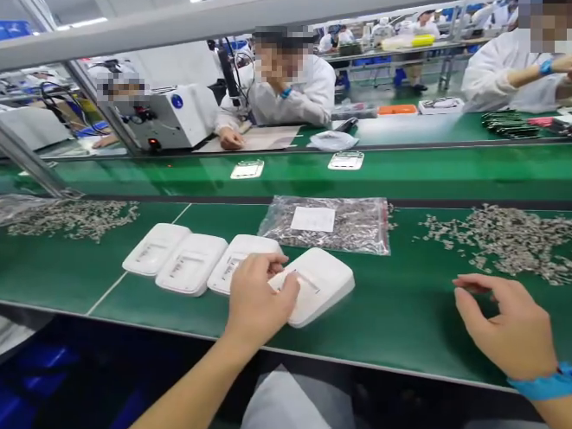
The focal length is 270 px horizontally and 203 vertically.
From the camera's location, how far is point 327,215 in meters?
0.546

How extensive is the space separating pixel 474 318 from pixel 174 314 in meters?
0.415

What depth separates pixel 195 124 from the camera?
1033 millimetres

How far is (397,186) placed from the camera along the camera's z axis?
53.18 inches

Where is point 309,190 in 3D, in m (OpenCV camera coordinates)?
(0.121, -0.168, 1.378)

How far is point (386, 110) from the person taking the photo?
274.7 centimetres

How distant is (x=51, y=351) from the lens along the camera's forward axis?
0.711 meters

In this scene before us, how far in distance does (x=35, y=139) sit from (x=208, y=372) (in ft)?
6.200

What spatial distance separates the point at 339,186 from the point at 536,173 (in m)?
0.977

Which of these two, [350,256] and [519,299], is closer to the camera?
[519,299]

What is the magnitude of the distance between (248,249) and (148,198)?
1.263 m

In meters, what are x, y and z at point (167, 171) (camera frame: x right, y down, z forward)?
(-0.523, -0.252, 1.182)

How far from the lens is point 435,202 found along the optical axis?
1.456 meters

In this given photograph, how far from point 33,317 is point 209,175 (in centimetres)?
75.8

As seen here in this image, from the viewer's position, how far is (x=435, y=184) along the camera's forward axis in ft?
4.435

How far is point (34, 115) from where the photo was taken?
4.528 feet

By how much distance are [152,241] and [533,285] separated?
2.115 feet

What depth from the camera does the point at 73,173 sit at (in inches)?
62.56

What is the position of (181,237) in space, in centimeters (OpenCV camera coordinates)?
(-20.2, 5.7, 54.2)
